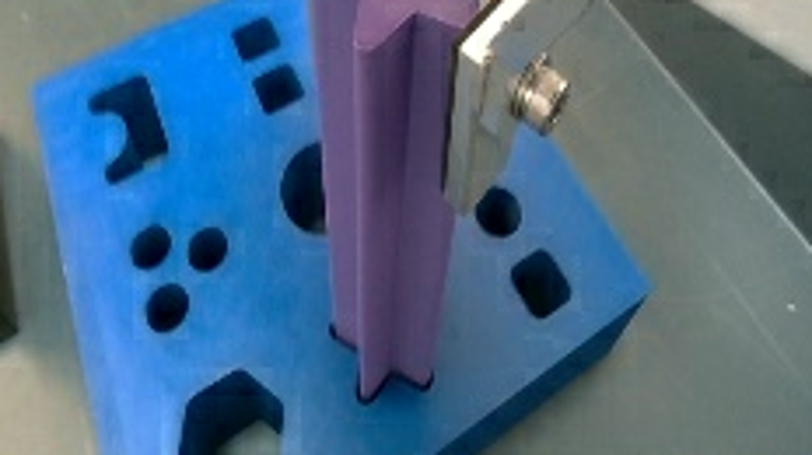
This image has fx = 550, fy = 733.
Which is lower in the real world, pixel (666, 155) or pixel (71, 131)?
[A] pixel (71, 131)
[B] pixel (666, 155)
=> [B] pixel (666, 155)
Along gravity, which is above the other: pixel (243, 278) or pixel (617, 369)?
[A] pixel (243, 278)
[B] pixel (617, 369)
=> [A] pixel (243, 278)
